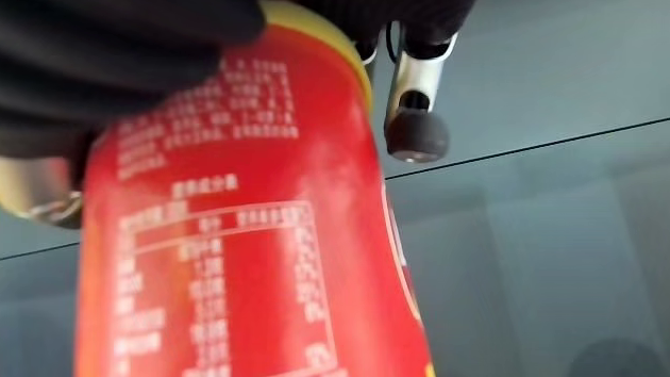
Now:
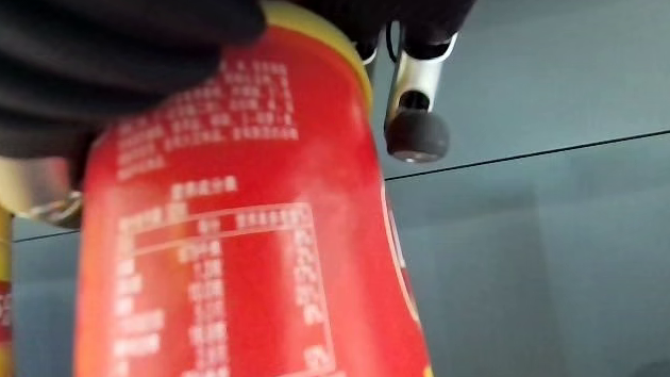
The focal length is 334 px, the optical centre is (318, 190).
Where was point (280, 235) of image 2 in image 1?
moved
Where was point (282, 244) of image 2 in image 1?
moved
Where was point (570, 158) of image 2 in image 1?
[526, 157]
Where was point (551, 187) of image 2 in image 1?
[509, 185]
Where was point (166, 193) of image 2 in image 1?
moved
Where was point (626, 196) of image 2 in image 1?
[576, 193]
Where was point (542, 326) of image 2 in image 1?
[499, 312]
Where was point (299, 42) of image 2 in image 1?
on the gripper
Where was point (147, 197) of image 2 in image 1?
moved
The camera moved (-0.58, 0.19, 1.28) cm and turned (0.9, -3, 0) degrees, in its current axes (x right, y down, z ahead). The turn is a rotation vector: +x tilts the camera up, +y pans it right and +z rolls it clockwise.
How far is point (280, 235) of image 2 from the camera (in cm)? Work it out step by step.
In image 1: it moved, so can't triangulate
Depth ≈ 5.7 cm
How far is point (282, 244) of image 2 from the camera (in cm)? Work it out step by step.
In image 1: it moved, so can't triangulate
Depth ≈ 5.7 cm
